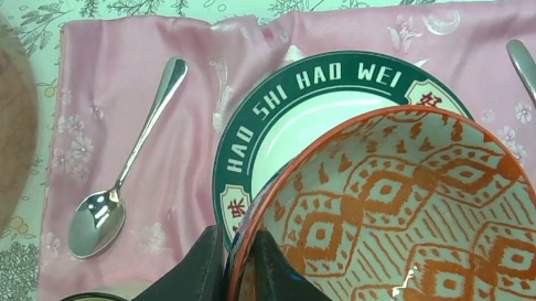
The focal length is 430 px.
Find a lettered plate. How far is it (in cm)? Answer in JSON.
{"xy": [317, 93], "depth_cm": 32.7}
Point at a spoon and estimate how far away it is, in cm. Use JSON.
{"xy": [99, 216], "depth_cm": 32.2}
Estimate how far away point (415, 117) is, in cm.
13.7
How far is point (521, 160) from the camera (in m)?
0.322
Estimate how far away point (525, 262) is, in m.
0.151
